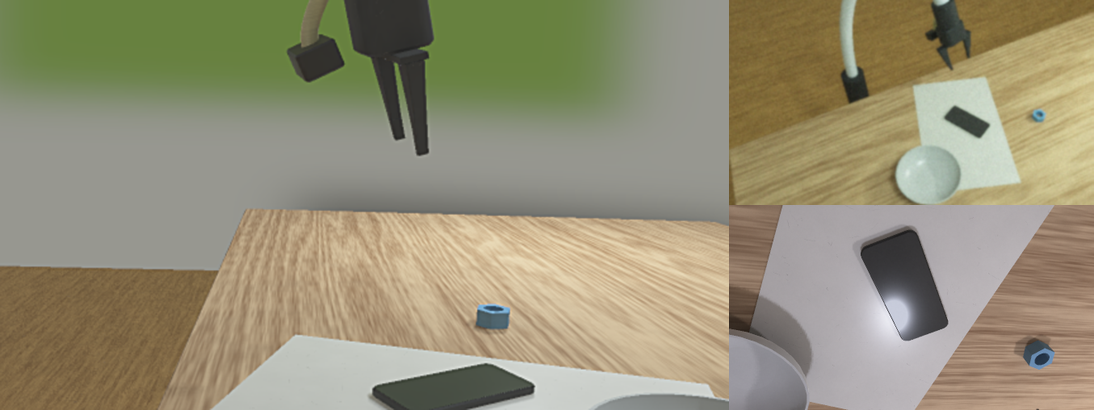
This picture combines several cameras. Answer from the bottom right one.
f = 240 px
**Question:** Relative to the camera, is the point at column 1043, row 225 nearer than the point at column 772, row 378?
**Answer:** yes

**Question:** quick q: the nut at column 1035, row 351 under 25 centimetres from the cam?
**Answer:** no

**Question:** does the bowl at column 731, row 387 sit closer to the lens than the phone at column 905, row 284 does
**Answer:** no

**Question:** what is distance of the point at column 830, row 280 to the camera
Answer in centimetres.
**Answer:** 30.2 centimetres.

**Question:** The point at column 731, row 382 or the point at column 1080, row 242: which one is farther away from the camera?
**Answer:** The point at column 731, row 382 is deeper.

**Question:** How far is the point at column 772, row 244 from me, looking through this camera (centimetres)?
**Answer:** It's roughly 27.6 centimetres from the lens.

